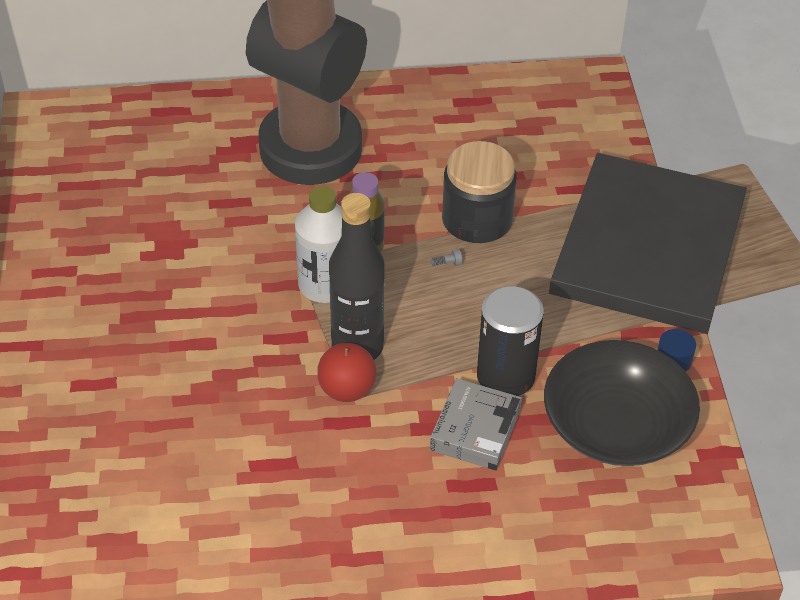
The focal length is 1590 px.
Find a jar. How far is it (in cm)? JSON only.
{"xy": [479, 192], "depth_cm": 186.3}
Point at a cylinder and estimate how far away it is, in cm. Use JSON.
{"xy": [678, 347], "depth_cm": 179.5}
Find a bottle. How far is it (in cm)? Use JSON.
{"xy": [357, 280], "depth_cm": 170.1}
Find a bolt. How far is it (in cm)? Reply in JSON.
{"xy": [449, 259], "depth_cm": 189.7}
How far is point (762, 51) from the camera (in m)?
3.193
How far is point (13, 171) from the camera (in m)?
2.007
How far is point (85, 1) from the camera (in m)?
2.076
